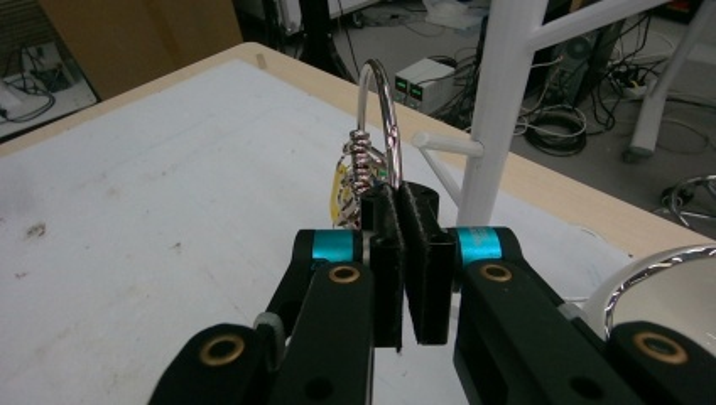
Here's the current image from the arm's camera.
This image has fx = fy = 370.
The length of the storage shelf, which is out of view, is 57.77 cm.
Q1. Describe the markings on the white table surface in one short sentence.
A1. The white surface has scattered dark smudges and small scuffs.

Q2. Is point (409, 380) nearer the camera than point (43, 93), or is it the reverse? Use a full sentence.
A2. For point (409, 380) versus point (43, 93), closer to the camera is point (409, 380).

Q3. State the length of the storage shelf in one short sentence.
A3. The storage shelf is 57.77 cm long.

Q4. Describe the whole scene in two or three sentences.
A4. A black two-fingered gripper with blue bands is at a shiny metal ring above a table with a white surface. A white stand with a side peg rises beside it, and part of a pale round object with a shiny rim shows at the right. Behind the table, cables and equipment are spread over a grey floor.

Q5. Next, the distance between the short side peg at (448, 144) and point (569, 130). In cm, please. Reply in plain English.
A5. Straight-line distance, the short side peg at (448, 144) to point (569, 130): 165.7 cm.

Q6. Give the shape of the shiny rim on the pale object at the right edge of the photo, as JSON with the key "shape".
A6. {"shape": "round"}

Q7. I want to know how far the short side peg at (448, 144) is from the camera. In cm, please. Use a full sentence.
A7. From the lens, the short side peg at (448, 144) is about 15.7 cm away.

